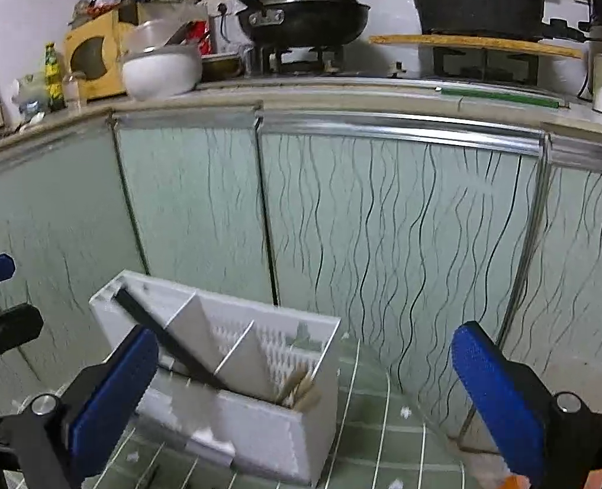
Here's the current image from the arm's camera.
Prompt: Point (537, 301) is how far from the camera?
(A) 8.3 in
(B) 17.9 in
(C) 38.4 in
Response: (B)

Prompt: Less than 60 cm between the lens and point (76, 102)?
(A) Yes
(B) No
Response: (B)

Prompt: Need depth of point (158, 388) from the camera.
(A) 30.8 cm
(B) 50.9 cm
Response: (A)

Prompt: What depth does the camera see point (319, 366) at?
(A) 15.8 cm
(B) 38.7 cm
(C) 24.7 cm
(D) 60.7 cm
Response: (C)

